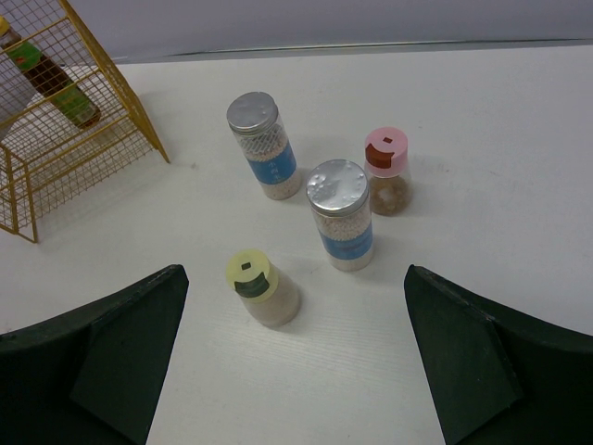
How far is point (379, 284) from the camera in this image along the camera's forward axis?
0.43m

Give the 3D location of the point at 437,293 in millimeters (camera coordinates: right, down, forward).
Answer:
(44, 22, 111)

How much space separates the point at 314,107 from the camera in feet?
1.94

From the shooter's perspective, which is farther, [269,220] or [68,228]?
[68,228]

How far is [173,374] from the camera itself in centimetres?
43.2

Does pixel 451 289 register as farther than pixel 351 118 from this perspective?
No

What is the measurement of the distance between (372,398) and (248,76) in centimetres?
56.0

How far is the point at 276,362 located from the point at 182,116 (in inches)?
18.18

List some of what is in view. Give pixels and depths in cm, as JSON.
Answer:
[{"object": "pink-capped bottle", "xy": [387, 171], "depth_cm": 40.1}, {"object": "green-capped bottle", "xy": [262, 287], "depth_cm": 35.6}]

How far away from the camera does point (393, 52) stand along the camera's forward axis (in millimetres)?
613

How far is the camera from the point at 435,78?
22.24 inches

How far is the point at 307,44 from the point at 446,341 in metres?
0.70

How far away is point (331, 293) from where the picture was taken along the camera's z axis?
43.6 centimetres

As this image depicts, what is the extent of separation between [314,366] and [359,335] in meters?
0.06

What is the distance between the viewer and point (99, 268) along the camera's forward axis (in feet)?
1.74

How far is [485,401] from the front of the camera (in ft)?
0.27

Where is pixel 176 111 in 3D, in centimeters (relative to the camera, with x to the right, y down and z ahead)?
(-21.4, -20.0, 66.5)
